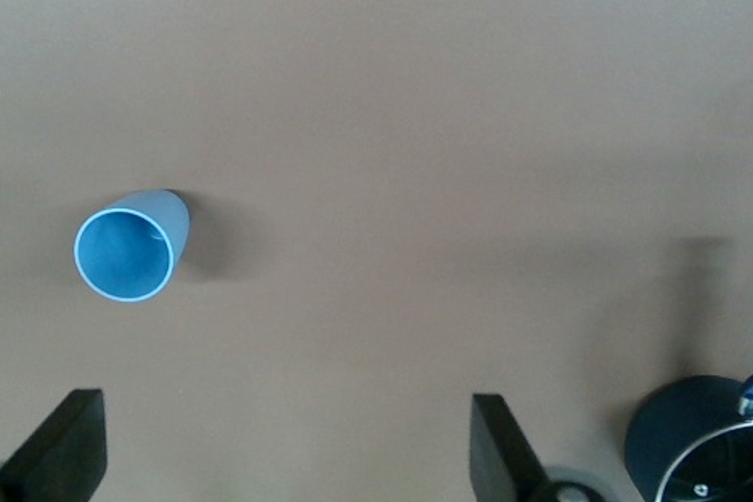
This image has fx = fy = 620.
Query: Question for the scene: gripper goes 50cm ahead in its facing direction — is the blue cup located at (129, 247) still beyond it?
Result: no
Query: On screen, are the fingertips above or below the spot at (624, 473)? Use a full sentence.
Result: In the image, the fingertips are above the spot at (624, 473).
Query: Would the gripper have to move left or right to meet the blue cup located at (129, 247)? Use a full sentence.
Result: In this image, the blue cup located at (129, 247) sits on the gripper's left.
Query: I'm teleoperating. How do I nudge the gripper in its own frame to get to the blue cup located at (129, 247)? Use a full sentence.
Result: The fingertips will meet the blue cup located at (129, 247) after a gripper-frame move of 16.9cm left, 4.4cm down and 38.9cm forward.
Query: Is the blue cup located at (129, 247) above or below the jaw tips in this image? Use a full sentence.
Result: In the image, the blue cup located at (129, 247) is above the jaw tips.
